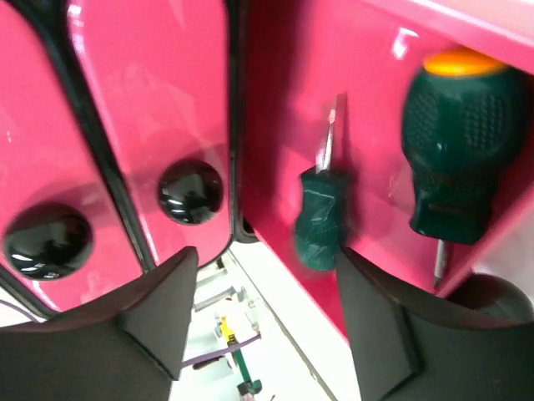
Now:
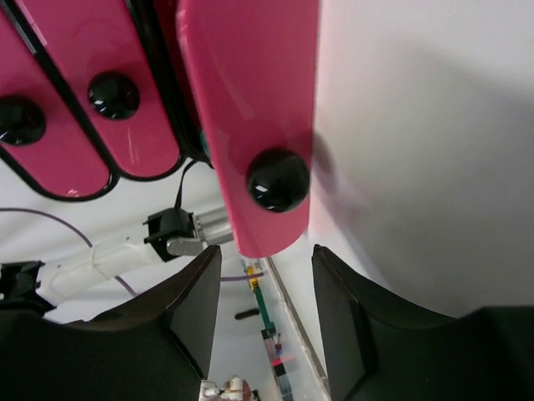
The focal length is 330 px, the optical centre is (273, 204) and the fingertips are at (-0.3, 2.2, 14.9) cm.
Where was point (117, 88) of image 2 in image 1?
[202, 185]
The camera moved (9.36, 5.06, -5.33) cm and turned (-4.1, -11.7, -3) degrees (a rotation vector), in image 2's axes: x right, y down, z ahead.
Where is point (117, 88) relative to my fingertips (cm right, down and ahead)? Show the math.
In image 1: (202, 185)
Lens distortion: small
With the camera's turn undone = (202, 185) rotated by (4.1, 11.7, 3) degrees = (272, 160)
Parallax in x = 272 - 117 = 155 px
Pixels from centre = 272 - 273 = -1 px
Depth = (focal length * move right - pixels from centre * move ahead) / parallax = (330 * 9.36 - (-1) * (-5.33)) / 155 = (3088.8 - 5.33) / 155 = 3083.47 / 155 = 19.9 cm
Right of the camera = (x - centre x) * depth / focal length = (117 - 273) * 19.9 / 330 = -9.4 cm
Down from the camera = (y - centre y) * depth / focal length = (88 - 204) * 19.9 / 330 = -7.0 cm
Offset = (right, down, depth) - fingertips = (-9.4, -7.0, 19.9) - (-0.3, 2.2, 14.9) = (-9.1, -9.2, 5.0) cm
Between the fingers? no
